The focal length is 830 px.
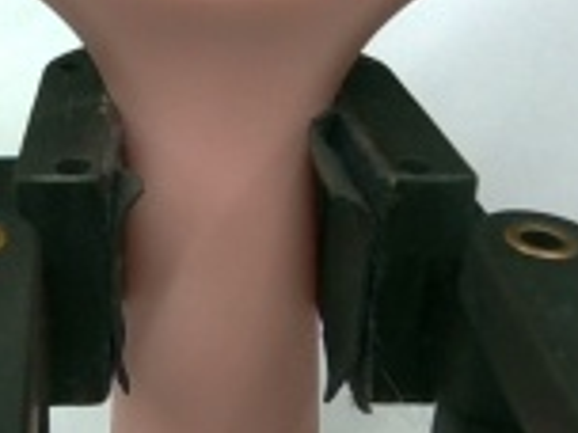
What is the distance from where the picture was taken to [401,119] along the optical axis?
9.3 cm

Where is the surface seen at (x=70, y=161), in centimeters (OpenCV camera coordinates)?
(-2.2, -0.5, 8.0)

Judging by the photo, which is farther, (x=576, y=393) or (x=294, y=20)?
(x=294, y=20)

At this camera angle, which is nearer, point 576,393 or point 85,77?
point 576,393

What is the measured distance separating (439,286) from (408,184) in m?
0.011

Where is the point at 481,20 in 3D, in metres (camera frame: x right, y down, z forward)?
(0.071, -0.074, 0.321)

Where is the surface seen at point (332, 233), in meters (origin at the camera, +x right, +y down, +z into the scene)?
(0.004, 0.002, 0.092)

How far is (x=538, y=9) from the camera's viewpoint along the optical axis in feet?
1.059

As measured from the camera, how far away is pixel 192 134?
93 millimetres

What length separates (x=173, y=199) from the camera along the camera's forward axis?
0.311ft

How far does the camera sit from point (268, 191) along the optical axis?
0.314 ft

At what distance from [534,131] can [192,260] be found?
0.189m

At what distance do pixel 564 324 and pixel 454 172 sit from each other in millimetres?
19

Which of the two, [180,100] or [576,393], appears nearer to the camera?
[576,393]

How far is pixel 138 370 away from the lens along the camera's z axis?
0.099 meters

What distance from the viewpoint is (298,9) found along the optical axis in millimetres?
87

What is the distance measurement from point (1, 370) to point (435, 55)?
266 millimetres

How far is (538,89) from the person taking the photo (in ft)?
0.917

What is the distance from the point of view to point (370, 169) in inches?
3.29

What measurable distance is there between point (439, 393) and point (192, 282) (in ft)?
0.096
